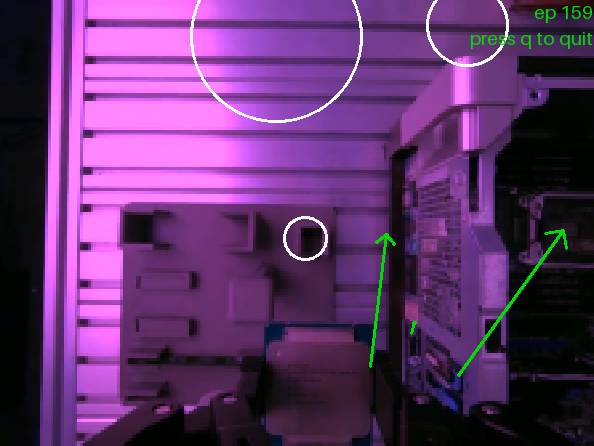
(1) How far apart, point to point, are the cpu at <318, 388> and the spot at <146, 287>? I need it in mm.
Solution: approx 274 millimetres
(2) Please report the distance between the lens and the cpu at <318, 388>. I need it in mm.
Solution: About 148 millimetres.
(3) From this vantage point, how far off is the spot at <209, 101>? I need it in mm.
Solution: Somewhere near 391 millimetres.
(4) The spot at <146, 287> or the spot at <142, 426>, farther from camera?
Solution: The spot at <146, 287>, it's more distant.
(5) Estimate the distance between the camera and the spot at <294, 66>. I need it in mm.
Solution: About 392 millimetres.
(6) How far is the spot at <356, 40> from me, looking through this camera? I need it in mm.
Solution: Depth: 392 millimetres.
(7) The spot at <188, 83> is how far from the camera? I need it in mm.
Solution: I'd estimate 391 millimetres.
